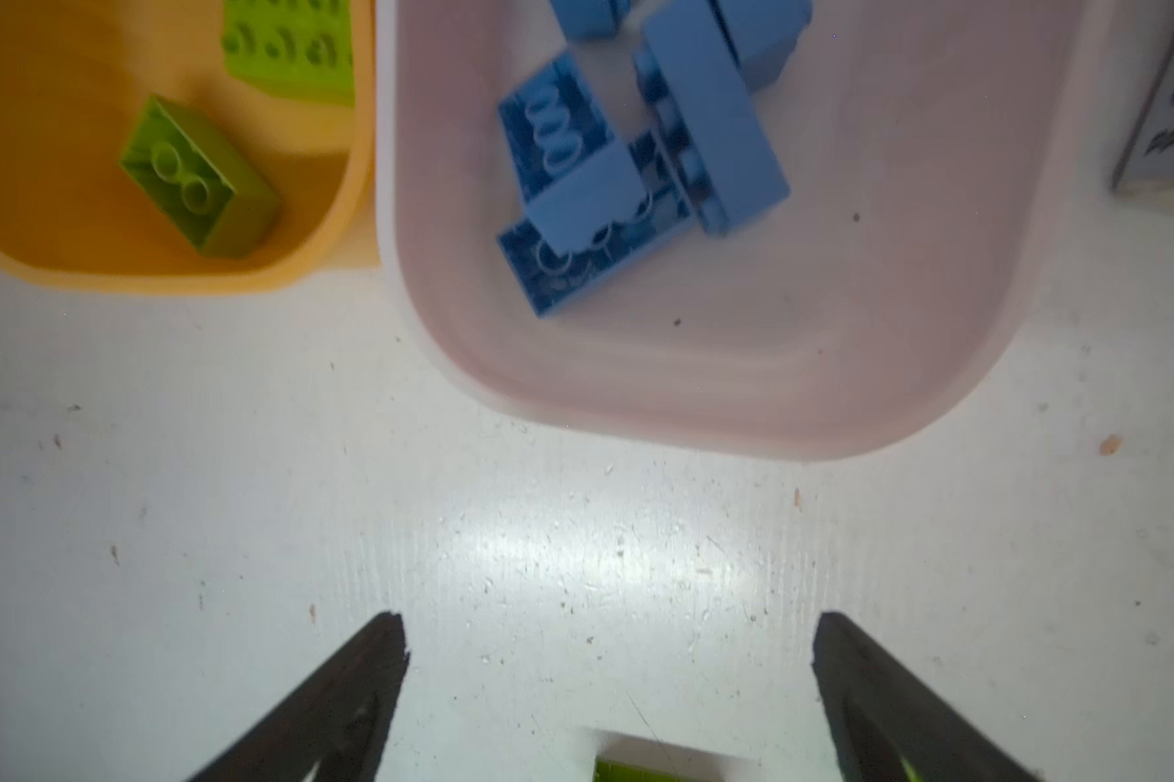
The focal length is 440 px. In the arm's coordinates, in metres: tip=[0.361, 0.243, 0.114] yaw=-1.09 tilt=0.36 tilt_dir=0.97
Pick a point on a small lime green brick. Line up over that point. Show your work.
Small lime green brick: at (182, 162)
Spot straight below the gripper: (640, 473)
Gap right in the picture ≈ -0.176 m
Gap up in the picture ≈ 0.118 m
Picture right, in the arm's axes = (cos(yaw), sin(yaw)) = (cos(-1.09), sin(-1.09)) = (0.462, -0.887)
Picture up, in the arm's axes = (-sin(yaw), cos(yaw)) = (0.887, 0.462)
Move = gap right × picture right + gap up × picture up = -0.176 × (0.462, -0.887) + 0.118 × (0.887, 0.462) = (0.023, 0.211) m
Target = tip + move = (0.361, 0.243) + (0.023, 0.211) = (0.384, 0.454) m
Length of the move = √(0.023² + 0.211²) = 0.212 m
Lined up already (within 0.02 m)? 0.212 ≥ 0.02, so no
